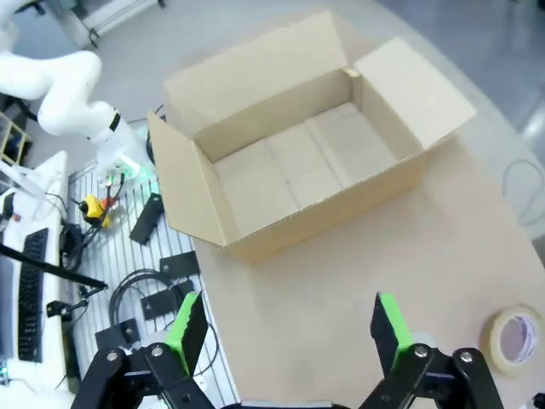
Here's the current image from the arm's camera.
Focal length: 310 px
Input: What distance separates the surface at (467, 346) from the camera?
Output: 403 millimeters.
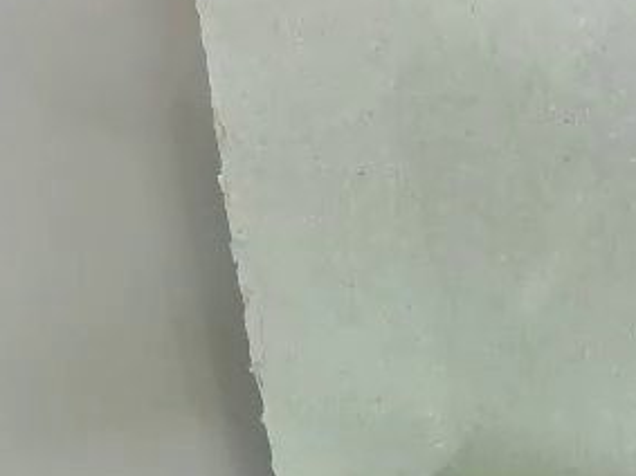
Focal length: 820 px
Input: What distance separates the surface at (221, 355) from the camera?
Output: 218 millimeters.
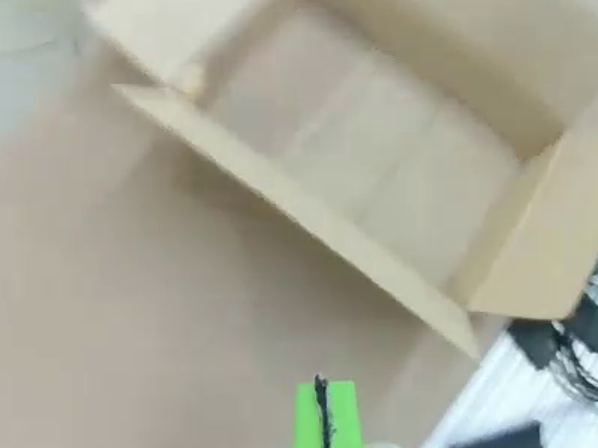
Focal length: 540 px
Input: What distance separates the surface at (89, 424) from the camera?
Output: 509 millimeters.
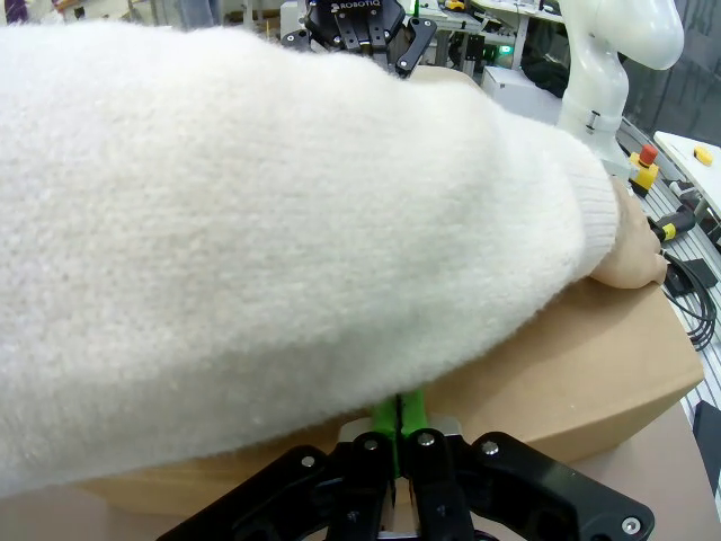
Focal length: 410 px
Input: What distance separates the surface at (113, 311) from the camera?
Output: 60 millimeters.
